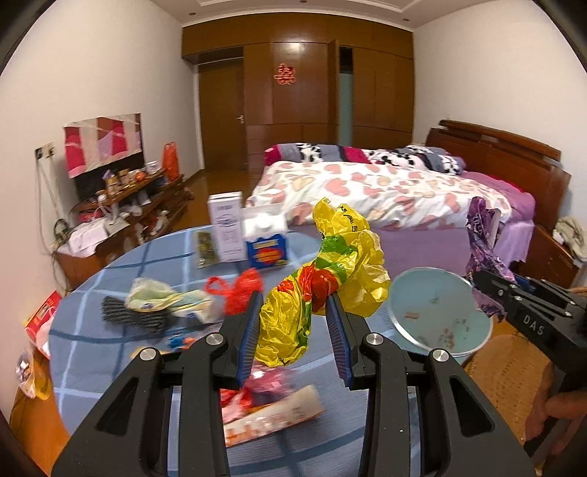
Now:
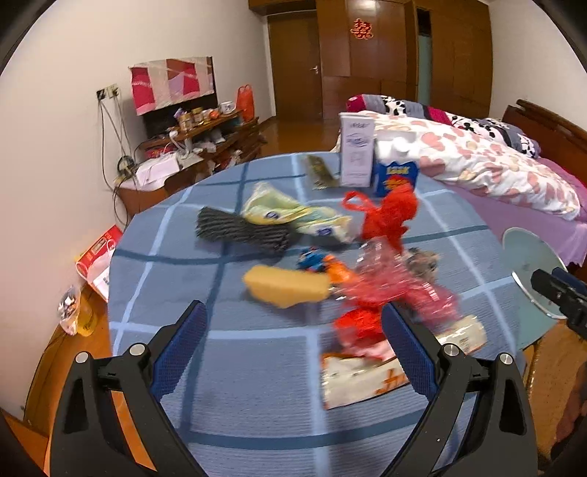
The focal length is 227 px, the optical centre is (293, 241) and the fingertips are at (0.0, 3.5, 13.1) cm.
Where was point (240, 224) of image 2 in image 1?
[129, 312]
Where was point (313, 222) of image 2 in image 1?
[183, 307]
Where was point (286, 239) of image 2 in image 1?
[162, 323]
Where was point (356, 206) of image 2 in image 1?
[216, 291]
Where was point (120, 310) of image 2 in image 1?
[59, 379]
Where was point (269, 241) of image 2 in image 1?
[149, 326]
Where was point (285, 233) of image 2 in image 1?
[160, 319]
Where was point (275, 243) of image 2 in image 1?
[153, 327]
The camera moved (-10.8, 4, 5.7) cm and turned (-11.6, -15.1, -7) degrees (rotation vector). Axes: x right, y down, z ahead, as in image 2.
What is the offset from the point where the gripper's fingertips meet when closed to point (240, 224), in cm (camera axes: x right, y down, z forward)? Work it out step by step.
Same point in image 1: (129, 312)
Lens distortion: too large to triangulate
Depth by eye ≈ 26.9 cm
Right of the camera = (x − centre x) × depth / focal length = (240 − 293) × 26.9 / 227 = -6.3 cm
Down from the camera = (y − centre y) × depth / focal length = (224 − 241) × 26.9 / 227 = -2.0 cm
Offset = (right, down, depth) − fingertips = (-6.3, -2.0, 26.9) − (0.0, 3.5, 13.1) = (-6.3, -5.5, 13.8) cm
Would the fingertips close on that exact spot? no
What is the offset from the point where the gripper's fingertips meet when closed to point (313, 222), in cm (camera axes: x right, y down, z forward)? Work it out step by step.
Same point in image 1: (183, 307)
Lens distortion: too large to triangulate
Depth by eye ≈ 27.8 cm
Right of the camera = (x − centre x) × depth / focal length = (313 − 293) × 27.8 / 227 = 2.4 cm
Down from the camera = (y − centre y) × depth / focal length = (222 − 241) × 27.8 / 227 = -2.3 cm
Offset = (right, down, depth) − fingertips = (2.4, -2.3, 27.8) − (0.0, 3.5, 13.1) = (2.4, -5.8, 14.7) cm
Would the fingertips close on that exact spot? no
